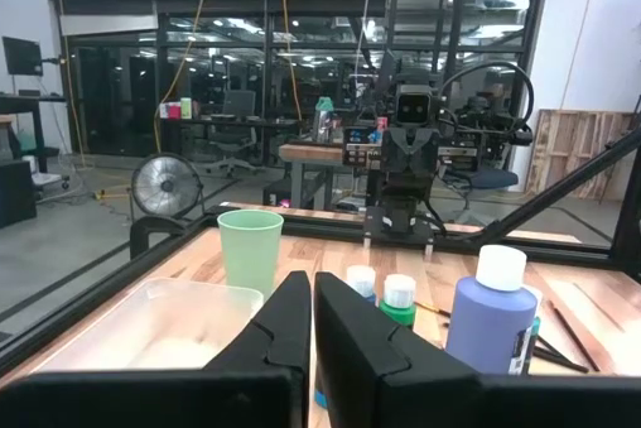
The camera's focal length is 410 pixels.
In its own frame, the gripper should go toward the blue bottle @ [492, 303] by 12.1 centimeters right and 8.3 centimeters down.
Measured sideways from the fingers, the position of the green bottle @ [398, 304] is 9.0 centimeters right.
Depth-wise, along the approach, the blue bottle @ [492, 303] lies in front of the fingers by 12.7 centimeters.
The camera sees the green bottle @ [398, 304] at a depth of 36.2 centimeters.
